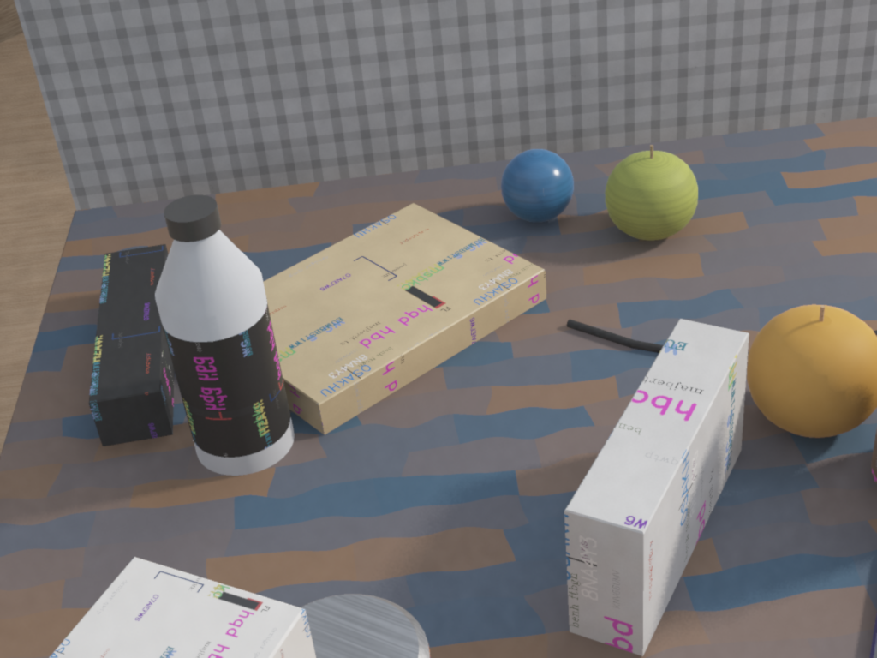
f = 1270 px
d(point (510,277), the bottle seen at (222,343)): 24.3 centimetres.
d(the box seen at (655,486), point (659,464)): 1.6 centimetres.
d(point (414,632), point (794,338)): 32.0 centimetres.
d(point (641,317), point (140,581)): 51.5 centimetres.
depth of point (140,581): 44.5 centimetres.
